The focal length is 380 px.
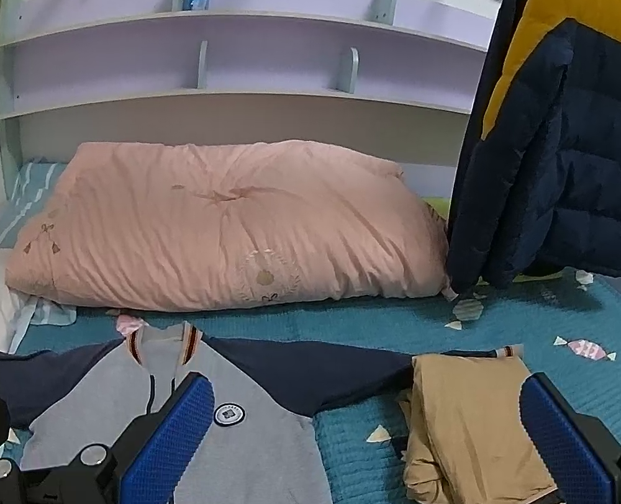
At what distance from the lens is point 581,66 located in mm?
484

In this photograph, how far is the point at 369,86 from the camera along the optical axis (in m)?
1.151

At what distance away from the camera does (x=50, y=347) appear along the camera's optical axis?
581 mm

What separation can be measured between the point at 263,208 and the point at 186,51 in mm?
652

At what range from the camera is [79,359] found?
56.7 centimetres

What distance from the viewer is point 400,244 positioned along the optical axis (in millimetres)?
721

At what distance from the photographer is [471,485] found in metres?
0.350

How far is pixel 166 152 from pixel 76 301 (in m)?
0.421

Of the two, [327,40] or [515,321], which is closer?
[515,321]

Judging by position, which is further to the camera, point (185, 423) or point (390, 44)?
point (390, 44)

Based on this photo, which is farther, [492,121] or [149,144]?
[149,144]

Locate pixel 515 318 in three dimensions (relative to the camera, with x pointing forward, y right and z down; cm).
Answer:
(75.5, 45.4, 14.6)

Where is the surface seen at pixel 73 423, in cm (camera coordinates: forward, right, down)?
(45.0, -36.5, 24.4)

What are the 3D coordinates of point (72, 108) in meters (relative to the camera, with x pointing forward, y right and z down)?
(0.977, -0.767, -0.452)

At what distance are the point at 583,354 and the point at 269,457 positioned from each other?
0.664 meters

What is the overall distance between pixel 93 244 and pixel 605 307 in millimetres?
1208

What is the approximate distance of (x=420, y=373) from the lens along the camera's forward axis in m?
0.480

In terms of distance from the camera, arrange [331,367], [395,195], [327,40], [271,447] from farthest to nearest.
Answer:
[327,40] → [395,195] → [331,367] → [271,447]

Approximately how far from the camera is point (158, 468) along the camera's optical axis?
2.91 inches

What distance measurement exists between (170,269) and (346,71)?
2.525 feet

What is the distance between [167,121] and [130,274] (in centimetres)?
60.8

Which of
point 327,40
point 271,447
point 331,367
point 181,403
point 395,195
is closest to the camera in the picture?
point 181,403

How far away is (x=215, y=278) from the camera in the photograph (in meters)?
0.671
